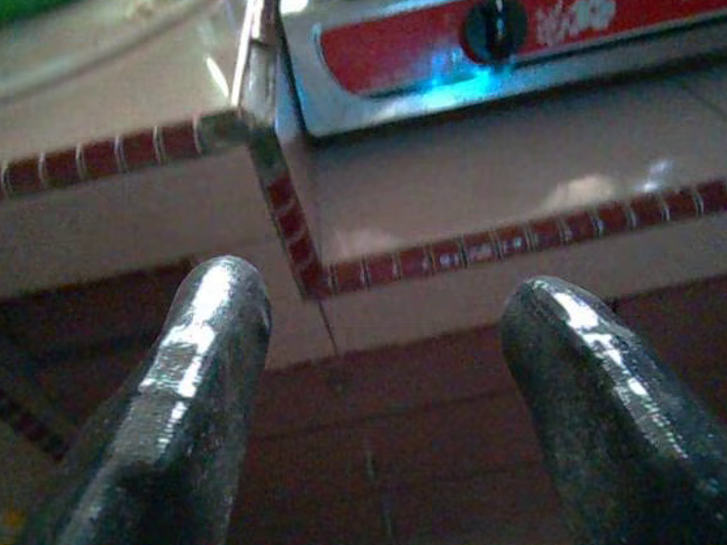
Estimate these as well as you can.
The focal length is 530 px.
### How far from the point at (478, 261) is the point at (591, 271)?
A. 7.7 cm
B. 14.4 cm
A. 7.7 cm

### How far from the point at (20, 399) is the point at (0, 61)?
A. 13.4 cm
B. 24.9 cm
B. 24.9 cm

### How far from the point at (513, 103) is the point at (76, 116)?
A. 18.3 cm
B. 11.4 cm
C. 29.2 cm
C. 29.2 cm

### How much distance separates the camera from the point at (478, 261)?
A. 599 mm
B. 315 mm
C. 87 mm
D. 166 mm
B. 315 mm

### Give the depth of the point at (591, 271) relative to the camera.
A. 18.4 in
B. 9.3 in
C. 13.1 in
C. 13.1 in

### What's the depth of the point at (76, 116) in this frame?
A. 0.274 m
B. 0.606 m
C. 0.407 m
A. 0.274 m

